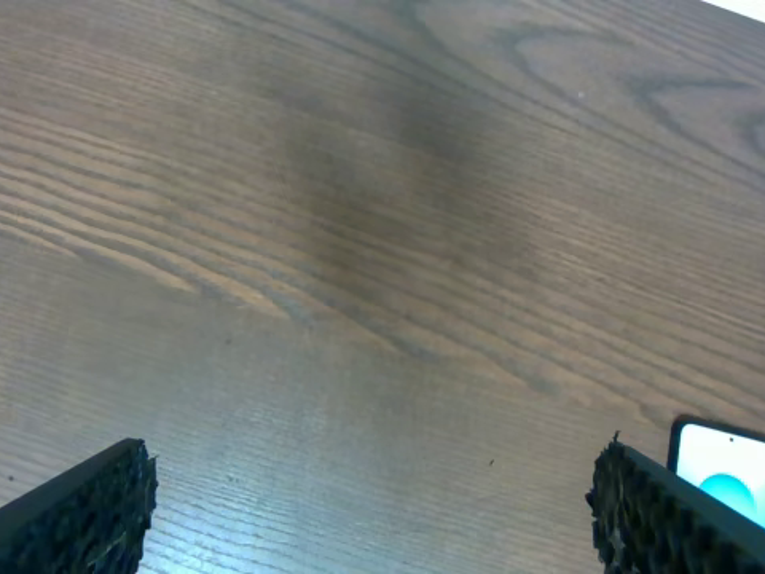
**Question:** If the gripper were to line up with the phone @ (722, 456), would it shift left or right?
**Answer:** right

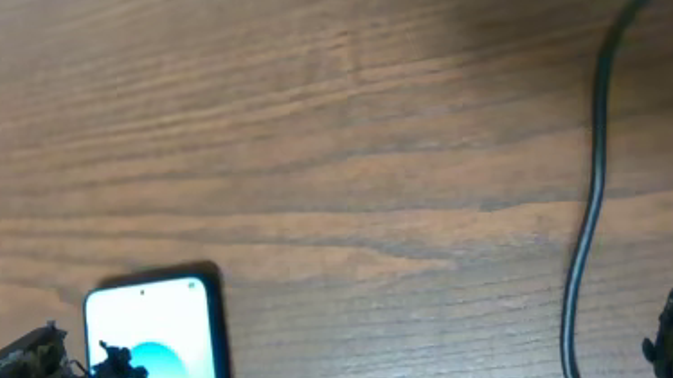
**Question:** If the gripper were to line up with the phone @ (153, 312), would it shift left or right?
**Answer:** left

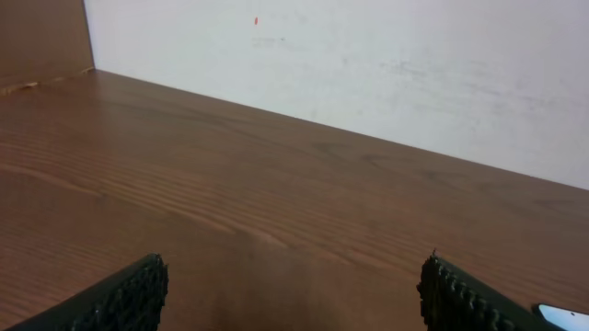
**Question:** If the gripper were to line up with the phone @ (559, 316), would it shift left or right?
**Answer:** right

